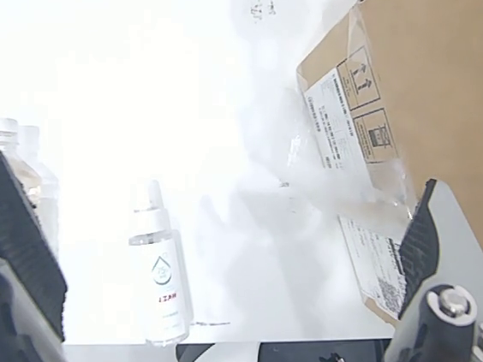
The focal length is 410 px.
width of the small spray bottle located at (161, 305)? Tell me briefly.
Probably around 0.039 metres.
What is the true length of the small spray bottle located at (161, 305), not its size in pixels? Tell me briefly.
About 0.135 metres, I think.
Distance of the small spray bottle located at (161, 305) from the lens? Tell me briefly.
About 0.336 metres from the camera.
